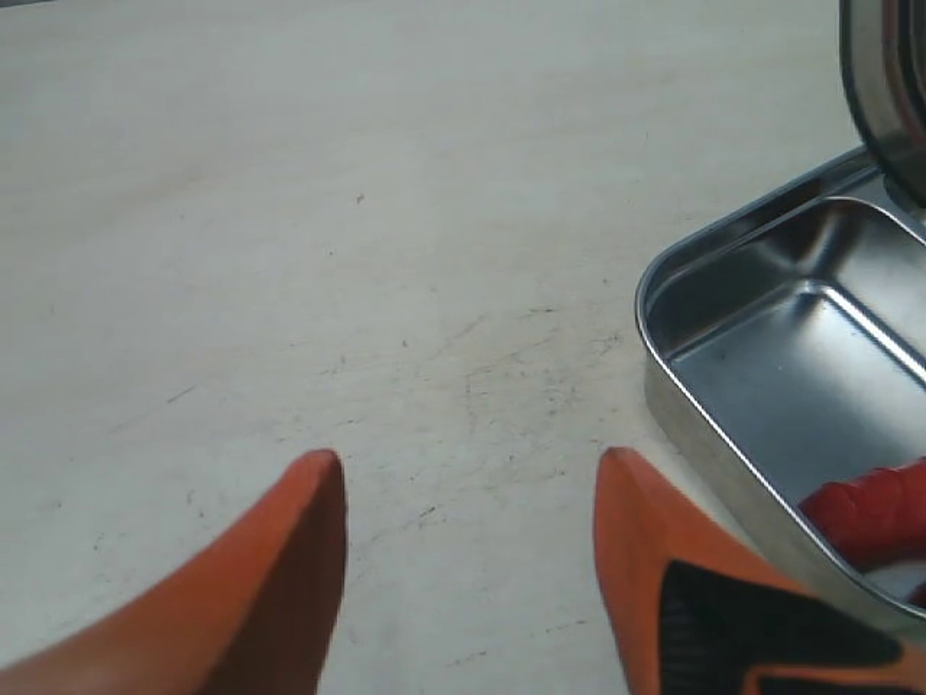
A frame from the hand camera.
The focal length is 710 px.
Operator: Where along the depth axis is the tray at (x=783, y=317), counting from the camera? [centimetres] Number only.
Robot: 31.8
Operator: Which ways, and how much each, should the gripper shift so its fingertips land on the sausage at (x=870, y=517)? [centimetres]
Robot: 13.4 right, 7.4 down and 9.9 forward
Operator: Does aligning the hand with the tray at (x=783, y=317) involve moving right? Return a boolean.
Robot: true
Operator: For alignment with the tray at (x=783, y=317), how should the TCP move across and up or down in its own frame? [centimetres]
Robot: 14.2 right and 4.1 down
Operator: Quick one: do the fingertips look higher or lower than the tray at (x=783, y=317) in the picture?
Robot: lower
